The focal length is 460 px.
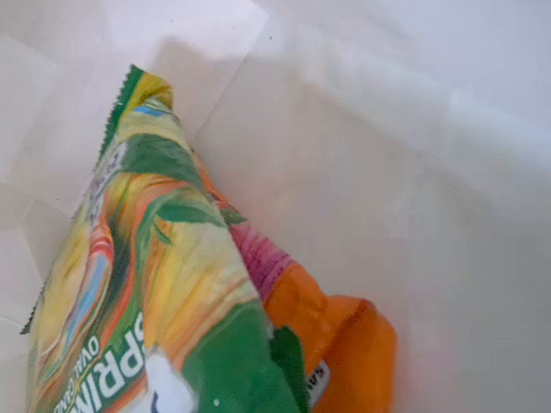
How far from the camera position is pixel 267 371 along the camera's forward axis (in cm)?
8.3

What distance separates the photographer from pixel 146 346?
9.9 cm

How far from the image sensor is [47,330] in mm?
149

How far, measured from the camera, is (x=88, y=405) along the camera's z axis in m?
0.11

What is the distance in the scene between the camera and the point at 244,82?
0.19m

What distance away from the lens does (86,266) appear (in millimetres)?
138

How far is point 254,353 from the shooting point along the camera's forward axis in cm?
8.5

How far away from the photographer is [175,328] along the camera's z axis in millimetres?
94

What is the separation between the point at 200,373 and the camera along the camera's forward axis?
0.282 ft
